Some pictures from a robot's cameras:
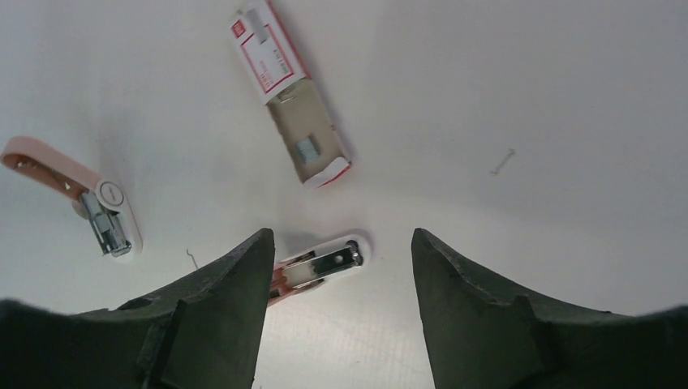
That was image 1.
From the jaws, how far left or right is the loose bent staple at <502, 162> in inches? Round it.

Around 4 inches right.

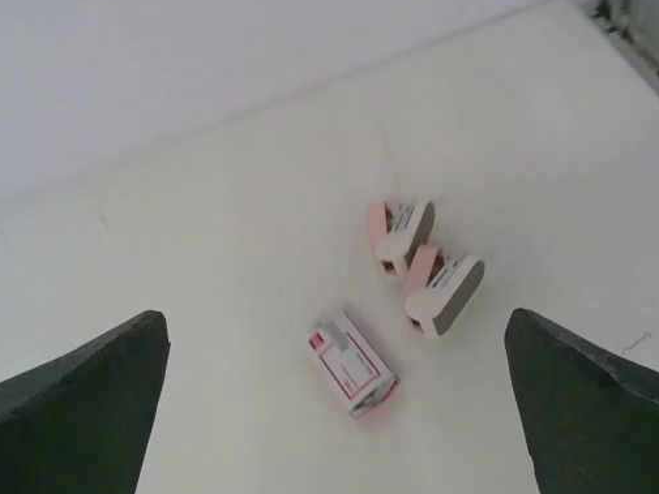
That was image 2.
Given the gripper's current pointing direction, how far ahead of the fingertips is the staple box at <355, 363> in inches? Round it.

4 inches ahead.

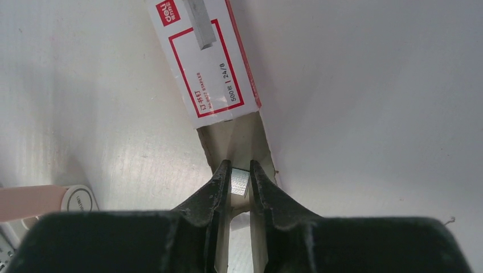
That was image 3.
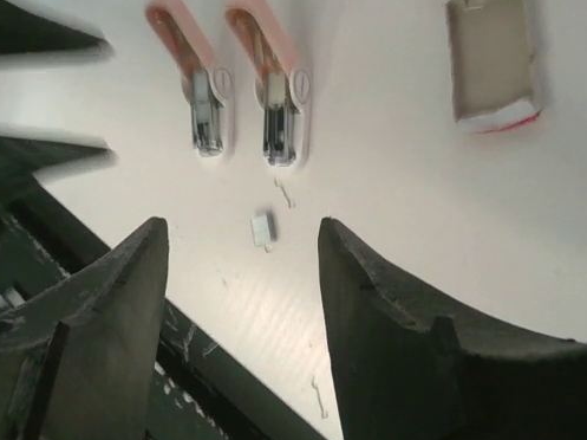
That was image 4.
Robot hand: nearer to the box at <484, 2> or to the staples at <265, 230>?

The staples are the closer one.

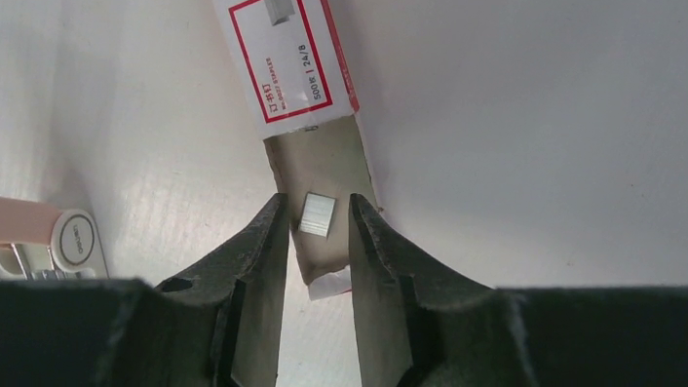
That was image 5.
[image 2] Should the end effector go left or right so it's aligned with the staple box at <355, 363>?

For the staple box at <355, 363>, it's right.

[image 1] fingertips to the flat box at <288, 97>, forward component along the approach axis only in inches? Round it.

5 inches forward.

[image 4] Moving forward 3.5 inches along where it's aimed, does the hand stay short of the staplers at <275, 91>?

Yes.

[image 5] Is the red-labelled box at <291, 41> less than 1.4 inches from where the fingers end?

No.

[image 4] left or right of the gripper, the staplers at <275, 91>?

I'm going with right.

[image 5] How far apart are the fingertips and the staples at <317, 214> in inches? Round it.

It measures 1 inch.

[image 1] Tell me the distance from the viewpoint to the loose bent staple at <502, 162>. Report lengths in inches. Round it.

Depth: 9 inches.

